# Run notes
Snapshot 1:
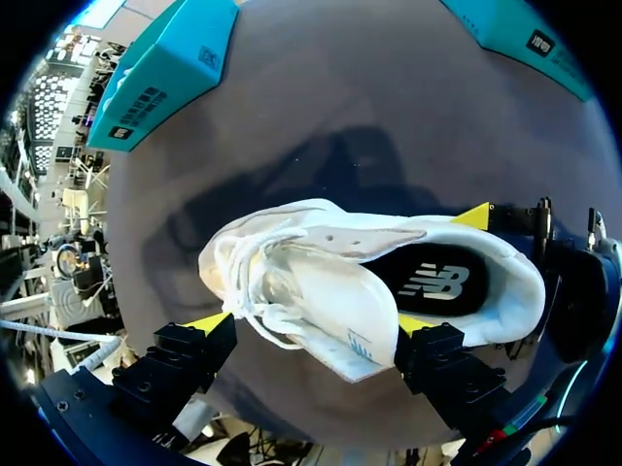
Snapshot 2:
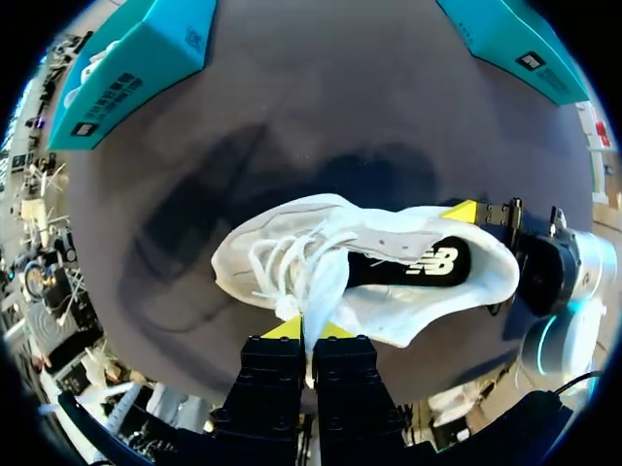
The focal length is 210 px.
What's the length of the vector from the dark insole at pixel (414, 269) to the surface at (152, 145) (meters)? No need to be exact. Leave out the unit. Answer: 0.38
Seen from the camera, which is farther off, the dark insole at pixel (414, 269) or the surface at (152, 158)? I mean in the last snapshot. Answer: surface at (152, 158)
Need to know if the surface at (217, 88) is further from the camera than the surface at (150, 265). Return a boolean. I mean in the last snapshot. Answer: False
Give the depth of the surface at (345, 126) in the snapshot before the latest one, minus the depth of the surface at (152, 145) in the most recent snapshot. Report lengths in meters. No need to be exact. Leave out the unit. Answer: -0.03
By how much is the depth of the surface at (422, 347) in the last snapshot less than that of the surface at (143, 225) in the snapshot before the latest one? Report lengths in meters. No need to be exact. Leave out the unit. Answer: 0.07
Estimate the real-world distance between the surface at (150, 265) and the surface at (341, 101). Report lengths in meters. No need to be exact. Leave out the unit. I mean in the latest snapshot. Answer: 0.36
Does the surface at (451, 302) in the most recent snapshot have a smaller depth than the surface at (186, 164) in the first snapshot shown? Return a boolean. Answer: True
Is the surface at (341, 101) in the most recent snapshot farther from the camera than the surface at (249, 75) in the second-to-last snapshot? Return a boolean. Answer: False
